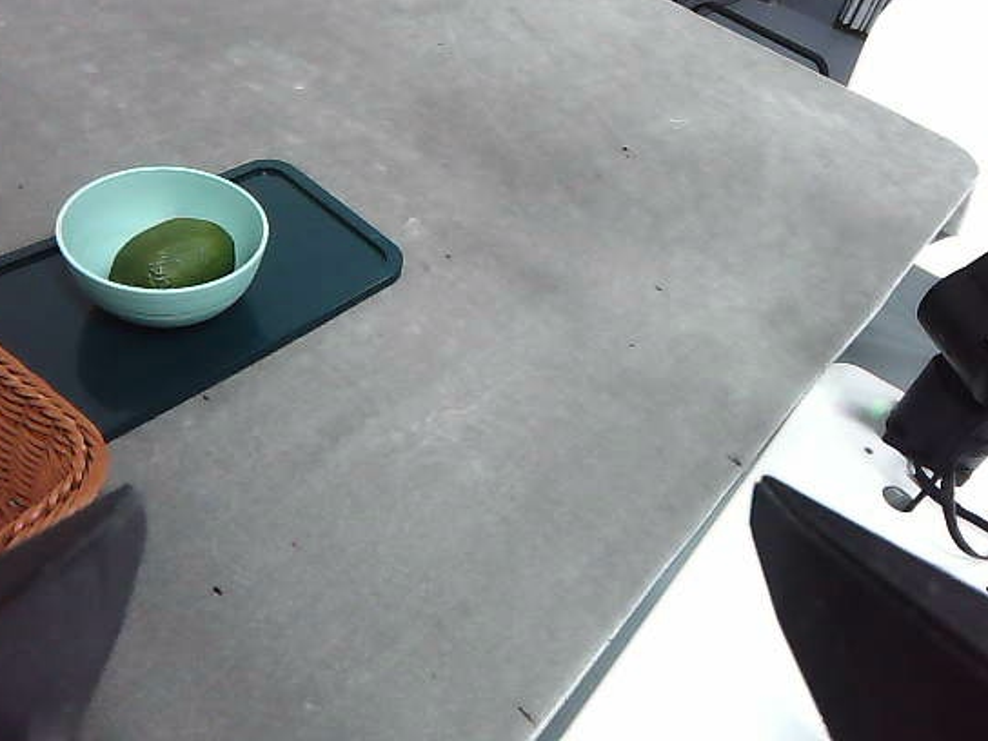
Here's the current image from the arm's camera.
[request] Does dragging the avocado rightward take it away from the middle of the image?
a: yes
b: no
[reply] b
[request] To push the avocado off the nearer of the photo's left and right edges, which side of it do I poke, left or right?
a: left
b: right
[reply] b
